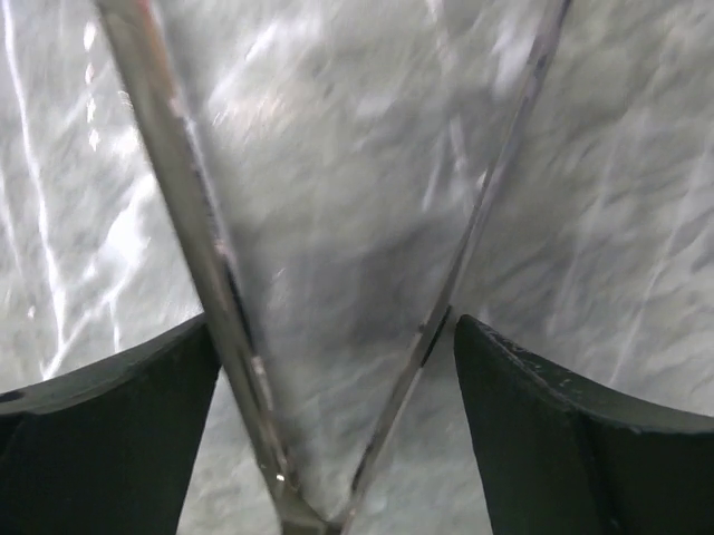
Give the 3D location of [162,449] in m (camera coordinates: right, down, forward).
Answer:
(-0.047, 0.044, 0.105)

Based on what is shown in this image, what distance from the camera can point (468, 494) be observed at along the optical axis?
0.572ft

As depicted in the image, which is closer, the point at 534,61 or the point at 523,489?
the point at 523,489

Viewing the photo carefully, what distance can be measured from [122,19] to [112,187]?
1.96 inches

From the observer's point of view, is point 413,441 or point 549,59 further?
point 413,441

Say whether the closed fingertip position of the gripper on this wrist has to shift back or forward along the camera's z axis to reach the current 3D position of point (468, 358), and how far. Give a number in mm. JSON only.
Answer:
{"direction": "back", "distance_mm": 18}

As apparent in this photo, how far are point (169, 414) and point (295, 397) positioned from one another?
60 millimetres

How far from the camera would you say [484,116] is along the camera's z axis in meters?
0.13

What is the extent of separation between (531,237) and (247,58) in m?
0.10

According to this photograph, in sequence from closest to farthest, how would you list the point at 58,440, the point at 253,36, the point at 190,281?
1. the point at 58,440
2. the point at 253,36
3. the point at 190,281

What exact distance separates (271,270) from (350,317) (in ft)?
0.10

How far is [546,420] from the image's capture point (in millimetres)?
77

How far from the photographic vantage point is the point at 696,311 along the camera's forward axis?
0.15m

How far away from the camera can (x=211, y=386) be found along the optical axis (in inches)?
5.49

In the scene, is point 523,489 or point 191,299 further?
point 191,299

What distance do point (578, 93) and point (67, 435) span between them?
152 mm

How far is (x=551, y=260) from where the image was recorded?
0.15 m

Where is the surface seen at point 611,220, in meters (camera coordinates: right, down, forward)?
(0.084, -0.016, 0.141)

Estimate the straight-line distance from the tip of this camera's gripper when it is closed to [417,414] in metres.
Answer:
0.05

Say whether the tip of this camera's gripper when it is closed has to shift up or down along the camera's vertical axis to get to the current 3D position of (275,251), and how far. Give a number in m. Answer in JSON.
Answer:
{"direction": "up", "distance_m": 0.024}

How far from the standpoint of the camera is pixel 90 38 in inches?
5.02

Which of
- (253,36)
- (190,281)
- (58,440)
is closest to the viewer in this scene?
(58,440)

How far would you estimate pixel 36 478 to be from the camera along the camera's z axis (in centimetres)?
6.5

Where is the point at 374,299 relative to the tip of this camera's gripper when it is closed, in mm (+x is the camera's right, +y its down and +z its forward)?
(12, -8, 1)

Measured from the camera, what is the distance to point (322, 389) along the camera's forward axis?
0.16 meters

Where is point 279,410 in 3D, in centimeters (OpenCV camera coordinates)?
(-2.9, 5.3, 16.4)

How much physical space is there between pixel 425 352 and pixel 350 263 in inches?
1.67
